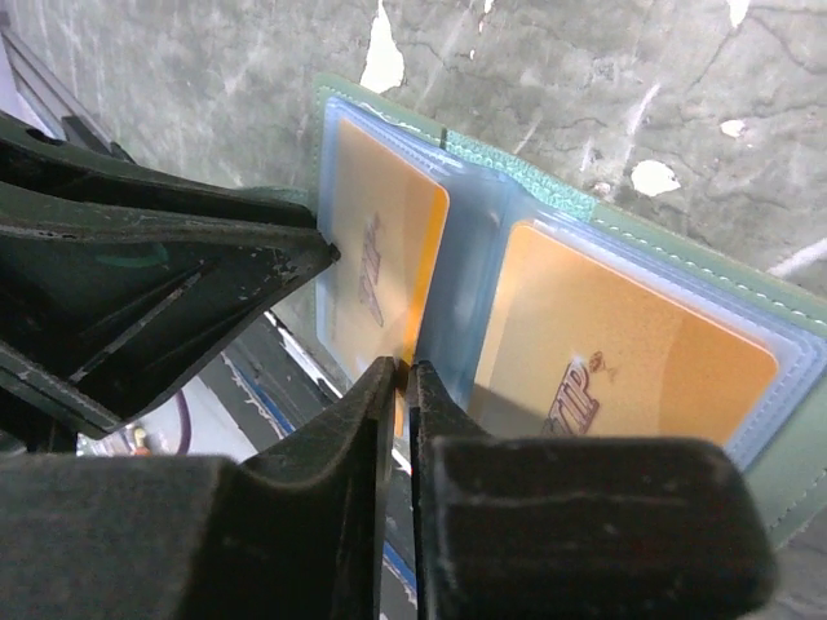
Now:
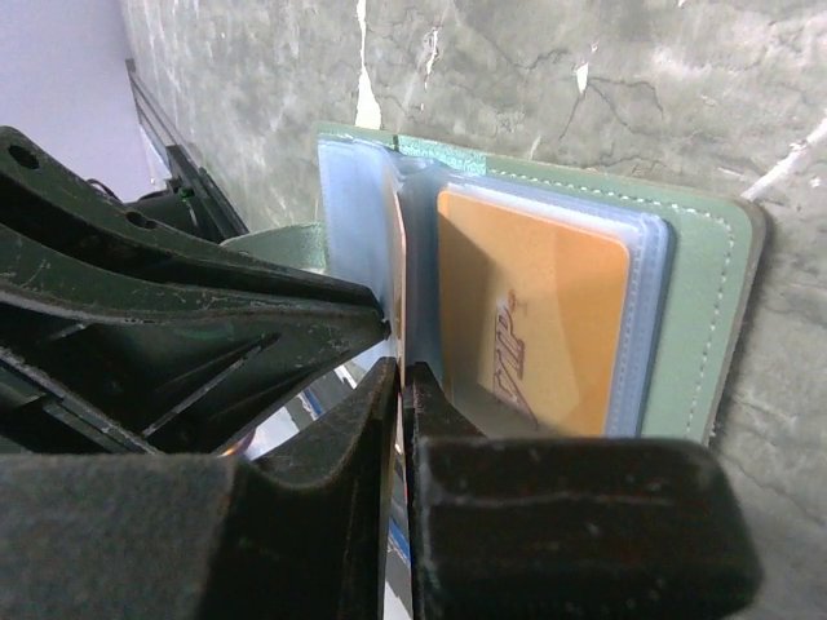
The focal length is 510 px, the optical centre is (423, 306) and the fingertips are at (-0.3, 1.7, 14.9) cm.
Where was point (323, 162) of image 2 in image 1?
[330, 124]
